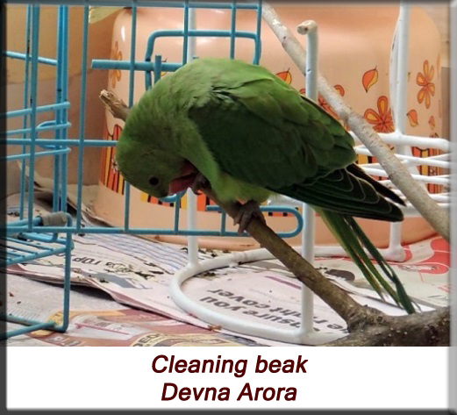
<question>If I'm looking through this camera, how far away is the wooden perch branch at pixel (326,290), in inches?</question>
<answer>Seen from the camera, the wooden perch branch at pixel (326,290) lies at a depth of 29.2 inches.</answer>
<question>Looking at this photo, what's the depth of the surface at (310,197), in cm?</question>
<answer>In camera coordinates, the surface at (310,197) has a depth of 78.9 centimeters.</answer>
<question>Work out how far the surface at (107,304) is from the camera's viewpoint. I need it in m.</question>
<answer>From the viewpoint of this photo, the surface at (107,304) is 1.069 meters away.</answer>
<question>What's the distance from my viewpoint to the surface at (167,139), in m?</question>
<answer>The camera sees the surface at (167,139) at a depth of 0.776 meters.</answer>
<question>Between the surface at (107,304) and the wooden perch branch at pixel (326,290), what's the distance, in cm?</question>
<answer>Measured in 3D, the distance from the surface at (107,304) to the wooden perch branch at pixel (326,290) is 38.0 centimeters.</answer>
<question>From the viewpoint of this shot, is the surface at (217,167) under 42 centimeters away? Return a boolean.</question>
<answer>False</answer>
